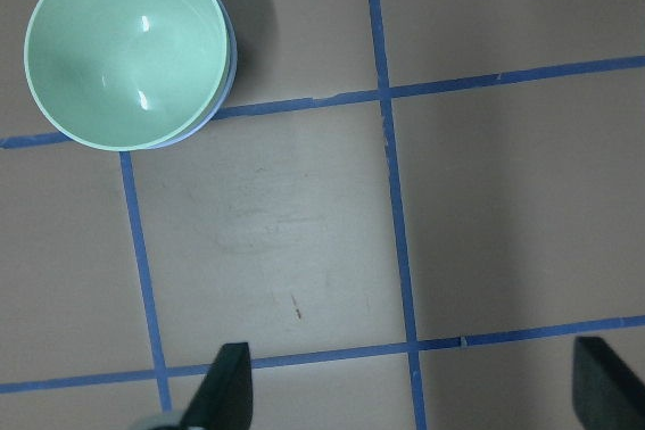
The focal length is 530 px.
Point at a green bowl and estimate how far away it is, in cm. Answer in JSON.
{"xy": [124, 47], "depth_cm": 44.7}
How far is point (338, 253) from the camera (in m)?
0.483
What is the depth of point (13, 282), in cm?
48.9
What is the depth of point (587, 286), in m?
0.485
